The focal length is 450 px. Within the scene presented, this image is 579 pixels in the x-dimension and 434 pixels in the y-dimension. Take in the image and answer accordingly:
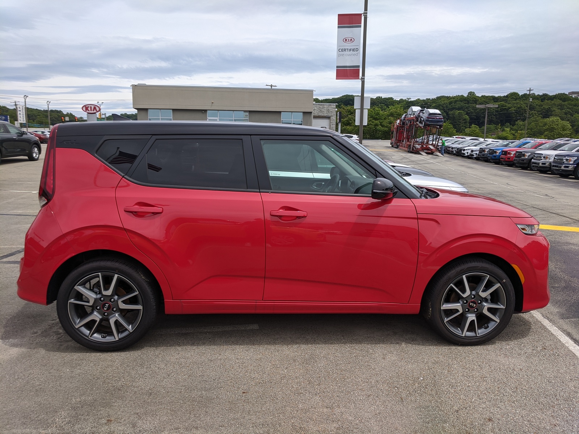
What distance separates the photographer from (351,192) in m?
3.64

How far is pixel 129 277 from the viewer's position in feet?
11.5

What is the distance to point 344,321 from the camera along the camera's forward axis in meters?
4.27

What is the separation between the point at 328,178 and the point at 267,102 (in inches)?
1851

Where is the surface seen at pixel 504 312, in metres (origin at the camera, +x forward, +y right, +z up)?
(3.71, 1.78, -0.79)

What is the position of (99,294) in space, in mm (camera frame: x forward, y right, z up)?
(3535, -1501, -610)

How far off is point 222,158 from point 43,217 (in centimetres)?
146

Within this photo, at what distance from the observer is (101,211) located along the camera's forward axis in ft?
11.4

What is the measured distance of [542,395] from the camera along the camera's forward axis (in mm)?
3035

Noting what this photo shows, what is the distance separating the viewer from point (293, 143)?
12.1 ft

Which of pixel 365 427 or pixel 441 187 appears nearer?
pixel 365 427

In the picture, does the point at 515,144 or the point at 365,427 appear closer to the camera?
the point at 365,427

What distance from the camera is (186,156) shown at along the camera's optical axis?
3.61 m

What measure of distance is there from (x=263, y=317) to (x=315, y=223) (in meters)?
1.36

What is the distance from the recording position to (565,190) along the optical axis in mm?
17141

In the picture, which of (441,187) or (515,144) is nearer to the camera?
(441,187)

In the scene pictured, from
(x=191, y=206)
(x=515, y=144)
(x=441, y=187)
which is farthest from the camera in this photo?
(x=515, y=144)

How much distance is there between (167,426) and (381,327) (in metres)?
2.16

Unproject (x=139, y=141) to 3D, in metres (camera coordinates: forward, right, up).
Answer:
(3.60, -1.21, 0.61)

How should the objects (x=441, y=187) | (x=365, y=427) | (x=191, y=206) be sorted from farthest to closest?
(x=441, y=187) → (x=191, y=206) → (x=365, y=427)

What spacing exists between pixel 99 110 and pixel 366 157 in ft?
38.2

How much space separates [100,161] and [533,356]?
381 centimetres

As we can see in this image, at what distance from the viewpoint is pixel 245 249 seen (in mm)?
3482
